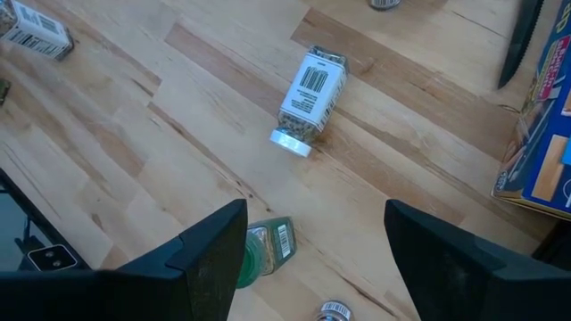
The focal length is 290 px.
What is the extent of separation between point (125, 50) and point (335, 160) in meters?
0.340

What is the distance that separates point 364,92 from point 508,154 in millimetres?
148

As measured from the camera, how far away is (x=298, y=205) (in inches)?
12.79

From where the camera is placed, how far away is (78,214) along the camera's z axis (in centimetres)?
41.1

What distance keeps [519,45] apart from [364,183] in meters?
0.196

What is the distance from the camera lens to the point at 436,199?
287mm

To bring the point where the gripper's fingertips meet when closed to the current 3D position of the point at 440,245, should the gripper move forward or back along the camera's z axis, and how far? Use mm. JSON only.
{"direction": "back", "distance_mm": 37}

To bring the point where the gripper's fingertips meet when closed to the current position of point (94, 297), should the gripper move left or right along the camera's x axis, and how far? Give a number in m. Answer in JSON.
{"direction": "left", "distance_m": 0.035}

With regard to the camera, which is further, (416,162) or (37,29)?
(37,29)

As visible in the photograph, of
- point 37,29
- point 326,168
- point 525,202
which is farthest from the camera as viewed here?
point 37,29

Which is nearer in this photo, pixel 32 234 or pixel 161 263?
pixel 161 263

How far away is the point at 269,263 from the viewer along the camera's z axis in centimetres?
24.0

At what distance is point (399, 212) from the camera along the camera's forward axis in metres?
0.093

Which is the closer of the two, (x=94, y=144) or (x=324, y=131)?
(x=324, y=131)

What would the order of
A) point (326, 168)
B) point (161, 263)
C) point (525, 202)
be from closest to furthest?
point (161, 263), point (525, 202), point (326, 168)

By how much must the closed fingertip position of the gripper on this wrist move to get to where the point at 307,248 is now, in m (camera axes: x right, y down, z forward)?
(0.008, 0.078, 0.209)

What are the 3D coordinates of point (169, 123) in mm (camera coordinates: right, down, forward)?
(-161, -50, 380)

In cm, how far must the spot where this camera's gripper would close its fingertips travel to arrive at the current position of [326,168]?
21.2

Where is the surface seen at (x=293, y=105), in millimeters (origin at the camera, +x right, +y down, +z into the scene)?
(3, -56, 288)

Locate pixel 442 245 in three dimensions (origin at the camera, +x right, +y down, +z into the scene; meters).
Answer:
(0.038, 0.021, 0.071)

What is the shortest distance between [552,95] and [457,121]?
0.074 m

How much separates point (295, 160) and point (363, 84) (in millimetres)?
112

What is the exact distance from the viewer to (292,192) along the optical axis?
0.328m

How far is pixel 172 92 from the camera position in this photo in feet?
1.253

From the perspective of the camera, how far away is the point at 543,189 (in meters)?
0.214

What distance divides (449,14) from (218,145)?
293 mm

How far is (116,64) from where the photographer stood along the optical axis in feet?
1.352
